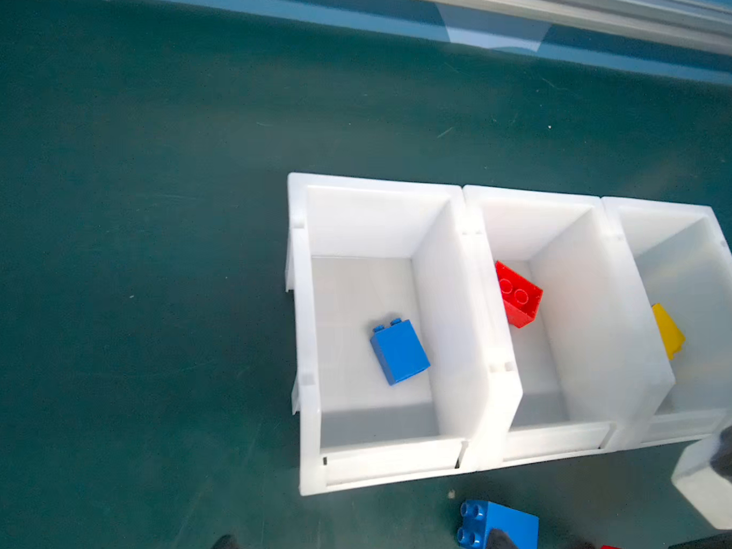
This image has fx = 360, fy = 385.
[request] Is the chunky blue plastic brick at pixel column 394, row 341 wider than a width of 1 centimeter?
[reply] Yes.
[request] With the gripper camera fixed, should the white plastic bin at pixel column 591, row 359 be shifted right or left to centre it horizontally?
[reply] Left.
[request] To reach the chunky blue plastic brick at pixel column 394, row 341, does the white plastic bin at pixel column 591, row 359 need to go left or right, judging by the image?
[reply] Left.
